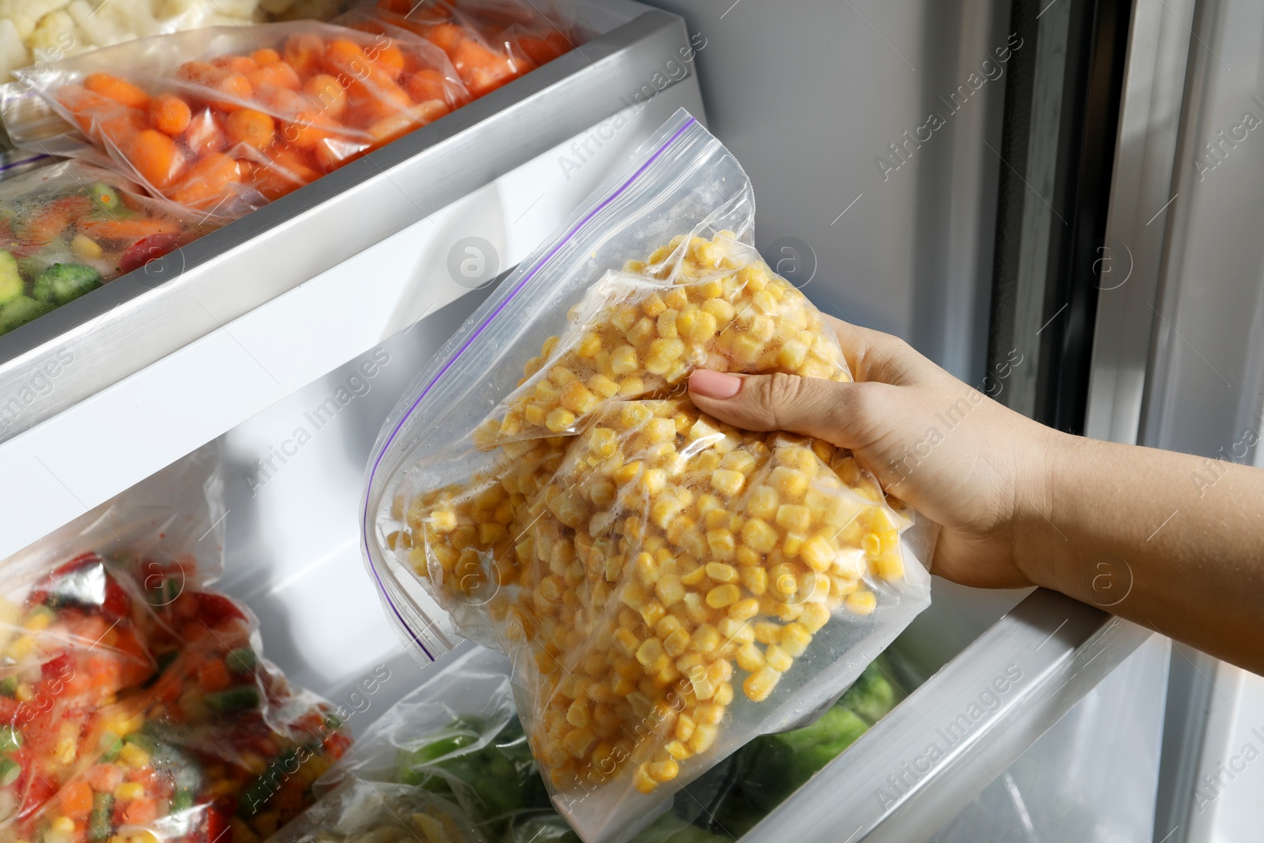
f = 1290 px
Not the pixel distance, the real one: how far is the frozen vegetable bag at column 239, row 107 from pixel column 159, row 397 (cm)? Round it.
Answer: 16 centimeters
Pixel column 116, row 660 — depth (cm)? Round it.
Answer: 62 centimeters
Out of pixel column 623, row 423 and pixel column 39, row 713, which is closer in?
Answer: Pixel column 623, row 423
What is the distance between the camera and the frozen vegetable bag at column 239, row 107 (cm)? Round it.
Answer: 61 centimeters
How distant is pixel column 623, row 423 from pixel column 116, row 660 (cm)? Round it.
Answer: 29 centimeters
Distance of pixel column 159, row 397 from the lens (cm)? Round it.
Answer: 54 centimeters
